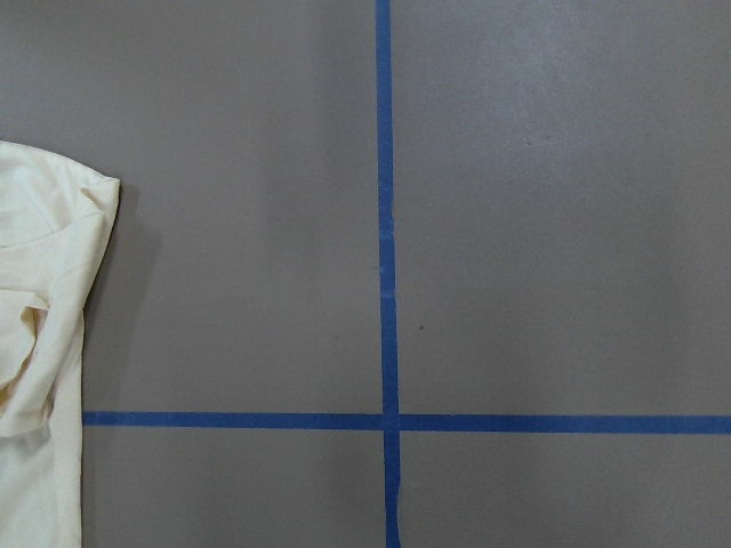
[request] depth from camera for the surface at (21, 430)
A) 1041 mm B) 603 mm C) 202 mm D) 349 mm
[reply] D
[request] For this image, determine the depth of the surface at (637, 86).
A) 182 mm B) 107 mm C) 529 mm D) 311 mm
[reply] D
[request] What's the depth to the surface at (505, 232)?
A) 559 mm B) 319 mm
[reply] B
[request] How far is the surface at (154, 414) from me, looking through this camera?
A) 776 mm B) 358 mm
[reply] B
[request] How distant is the surface at (33, 501) from the surface at (505, 232)?
A) 679 mm B) 1238 mm C) 372 mm
[reply] C
